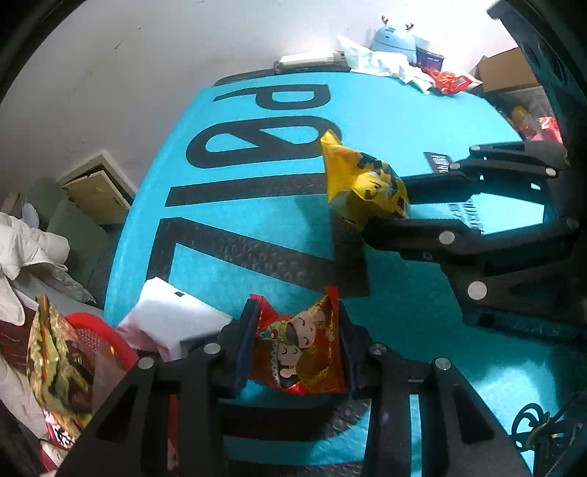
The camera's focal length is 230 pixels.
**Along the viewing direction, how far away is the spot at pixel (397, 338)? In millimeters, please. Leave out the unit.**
124

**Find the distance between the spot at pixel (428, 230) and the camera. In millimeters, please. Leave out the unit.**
85

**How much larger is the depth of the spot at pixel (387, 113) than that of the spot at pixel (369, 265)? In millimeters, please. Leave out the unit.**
81

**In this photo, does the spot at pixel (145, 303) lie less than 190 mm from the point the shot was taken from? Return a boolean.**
True

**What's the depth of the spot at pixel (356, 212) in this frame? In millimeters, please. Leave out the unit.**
109

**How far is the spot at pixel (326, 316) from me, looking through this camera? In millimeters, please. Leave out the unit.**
102

